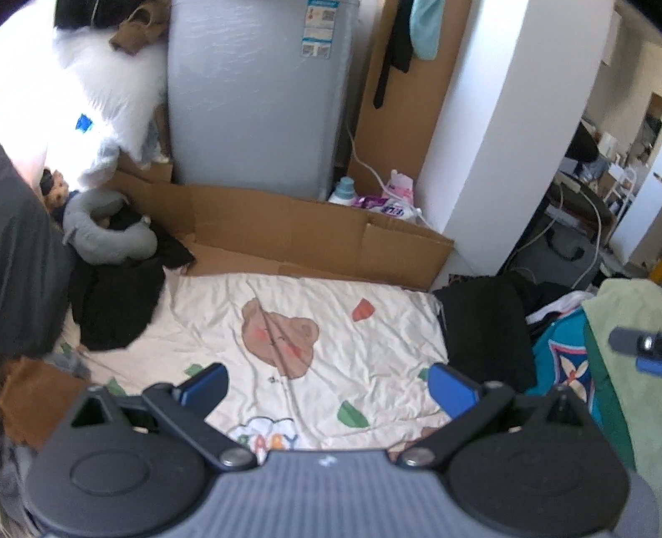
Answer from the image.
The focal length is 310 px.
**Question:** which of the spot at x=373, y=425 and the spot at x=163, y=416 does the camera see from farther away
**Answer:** The spot at x=373, y=425.

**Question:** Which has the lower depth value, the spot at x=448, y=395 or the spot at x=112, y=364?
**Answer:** The spot at x=448, y=395.

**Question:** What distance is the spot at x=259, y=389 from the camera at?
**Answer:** 59.9 centimetres.

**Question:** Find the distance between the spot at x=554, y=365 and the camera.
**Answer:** 56.5 centimetres.

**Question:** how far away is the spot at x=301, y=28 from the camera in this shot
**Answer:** 51.9 centimetres.

